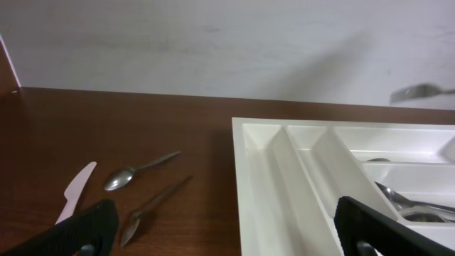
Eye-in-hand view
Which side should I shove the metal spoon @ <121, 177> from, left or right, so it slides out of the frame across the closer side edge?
right
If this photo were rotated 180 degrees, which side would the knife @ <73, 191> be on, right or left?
right
